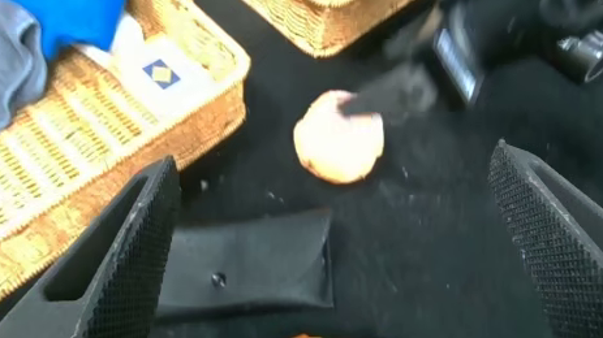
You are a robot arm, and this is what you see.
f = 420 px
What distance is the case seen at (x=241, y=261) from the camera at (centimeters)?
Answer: Maybe 28.8 cm.
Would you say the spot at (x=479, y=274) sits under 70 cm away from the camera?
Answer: yes
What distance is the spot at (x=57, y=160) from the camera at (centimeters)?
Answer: That's 33.5 cm.
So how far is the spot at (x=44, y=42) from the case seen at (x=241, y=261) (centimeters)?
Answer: Roughly 24.0 cm in a straight line.
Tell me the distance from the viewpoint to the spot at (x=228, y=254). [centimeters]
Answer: Looks like 28.8 cm.
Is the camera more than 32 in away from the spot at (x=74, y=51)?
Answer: no
